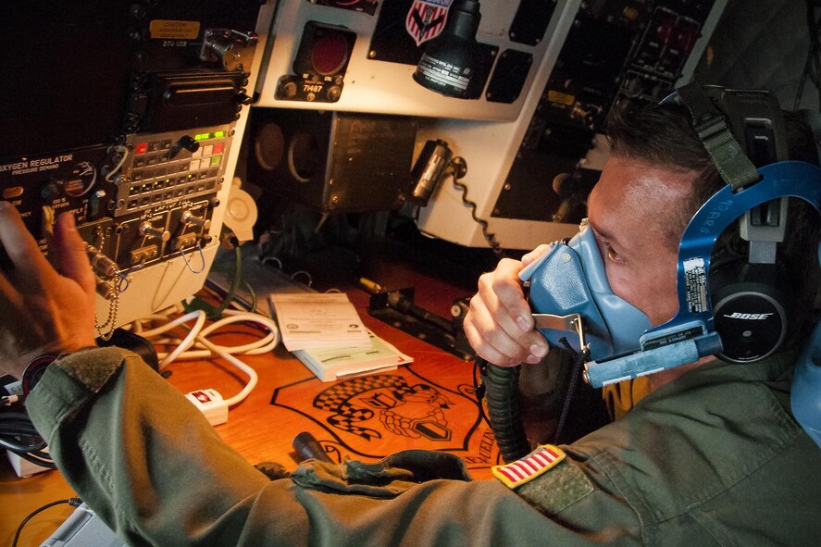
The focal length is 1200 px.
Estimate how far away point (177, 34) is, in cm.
112.1
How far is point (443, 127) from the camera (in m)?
1.633
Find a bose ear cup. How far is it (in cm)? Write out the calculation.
Location: (749, 310)
Edge pixels: (740, 259), (757, 360)
Span in pixels = √((757 − 740)² + (360 − 259)²) = 102 px
Actual span ≈ 8.4 cm
Distance from the camera = focal length × actual span / span in pixels = 1200 × 8.4 / 102 = 98.8 cm
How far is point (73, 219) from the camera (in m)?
1.116
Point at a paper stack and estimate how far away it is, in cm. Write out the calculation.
Location: (331, 335)
Edge pixels: (270, 300), (394, 368)
Span in pixels = √((394 − 270)² + (368 − 300)²) = 141 px
Actual span ≈ 16.8 cm
Distance from the camera = focal length × actual span / span in pixels = 1200 × 16.8 / 141 = 143.0 cm
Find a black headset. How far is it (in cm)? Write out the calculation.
Location: (762, 228)
Edge pixels: (734, 92), (759, 358)
Span in pixels = √((759 − 734)² + (358 − 92)²) = 267 px
Actual span ≈ 22.0 cm
Distance from the camera = focal length × actual span / span in pixels = 1200 × 22.0 / 267 = 98.9 cm
